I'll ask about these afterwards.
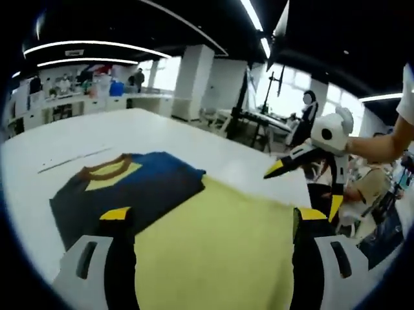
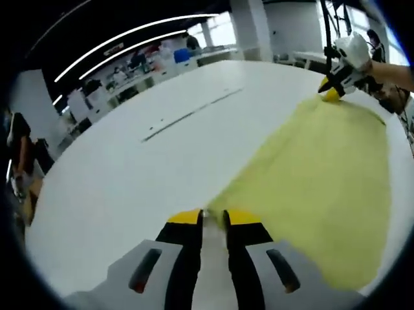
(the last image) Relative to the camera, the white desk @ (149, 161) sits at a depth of 20.7 centimetres.
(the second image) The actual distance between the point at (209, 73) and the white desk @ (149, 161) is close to 55.6 centimetres.
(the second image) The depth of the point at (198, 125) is 25.0 centimetres.
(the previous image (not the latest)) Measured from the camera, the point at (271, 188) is 33.5 centimetres away.
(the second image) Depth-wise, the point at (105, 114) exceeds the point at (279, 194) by 137.0 centimetres.
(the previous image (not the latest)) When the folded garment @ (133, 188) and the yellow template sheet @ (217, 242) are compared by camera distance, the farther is the folded garment.
